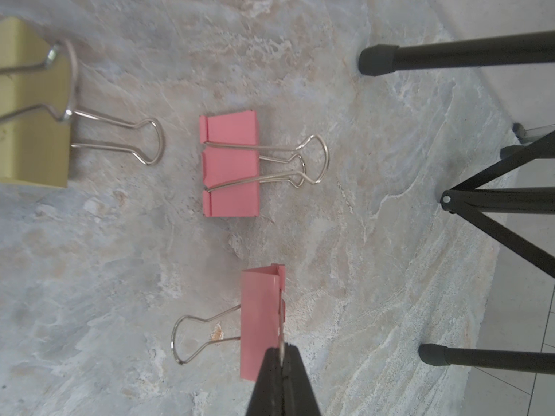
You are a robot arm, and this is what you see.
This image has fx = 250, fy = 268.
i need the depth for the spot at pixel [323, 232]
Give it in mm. Approx. 183 mm.
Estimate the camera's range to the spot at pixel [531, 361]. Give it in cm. Approx. 17.4 cm.
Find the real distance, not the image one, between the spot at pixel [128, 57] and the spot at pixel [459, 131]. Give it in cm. Approx. 30.4 cm.
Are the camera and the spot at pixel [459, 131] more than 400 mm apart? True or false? False.
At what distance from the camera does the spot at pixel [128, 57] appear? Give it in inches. Approx. 4.9 in.
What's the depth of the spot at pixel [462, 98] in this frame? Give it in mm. Approx. 265 mm.
